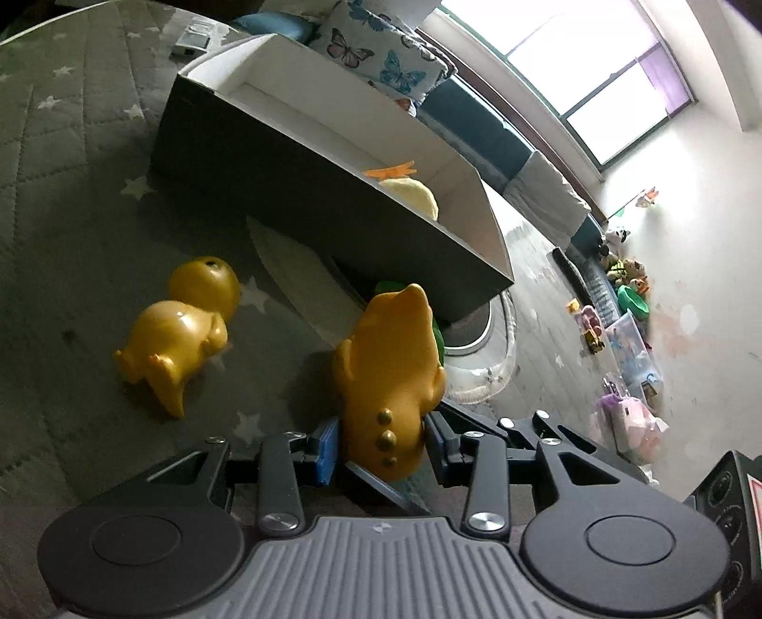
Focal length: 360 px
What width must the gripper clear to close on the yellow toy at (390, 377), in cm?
4.7cm
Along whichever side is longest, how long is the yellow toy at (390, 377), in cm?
8.2cm
